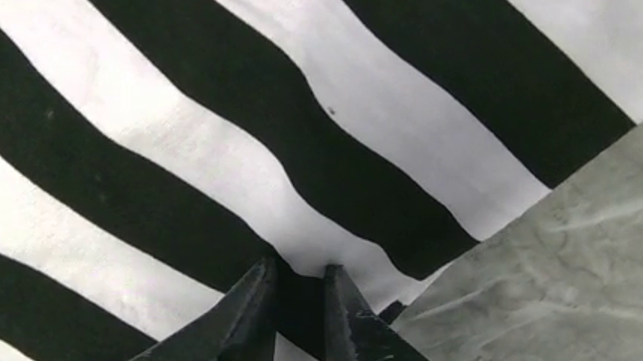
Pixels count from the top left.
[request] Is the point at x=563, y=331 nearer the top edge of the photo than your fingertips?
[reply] No
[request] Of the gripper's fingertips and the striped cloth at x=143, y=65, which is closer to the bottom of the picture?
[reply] The gripper's fingertips
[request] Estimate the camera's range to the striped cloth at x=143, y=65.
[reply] 0.137 meters
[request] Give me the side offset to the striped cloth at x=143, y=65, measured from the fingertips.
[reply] Left by 0.036 meters
